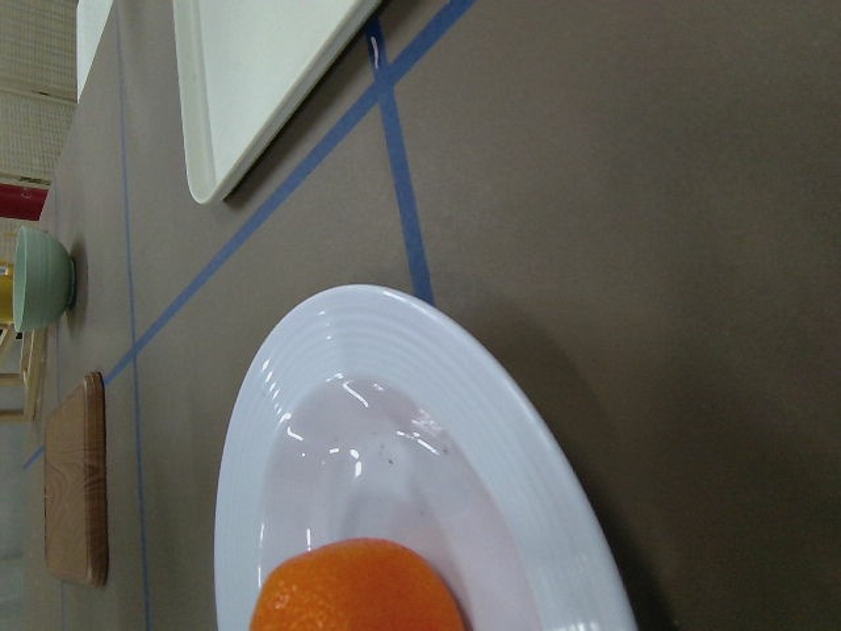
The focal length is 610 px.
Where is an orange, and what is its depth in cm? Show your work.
Position in the image: (355, 584)
Endpoints: (264, 584), (444, 584)
Apparent size = 444 - 264 = 180 px
Actual size ≈ 5.6 cm
Distance = focal length × actual size / apparent size = 610 × 5.6 / 180 = 19.0 cm
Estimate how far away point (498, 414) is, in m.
0.146
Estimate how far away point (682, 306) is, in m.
0.148
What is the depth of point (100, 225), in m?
0.668
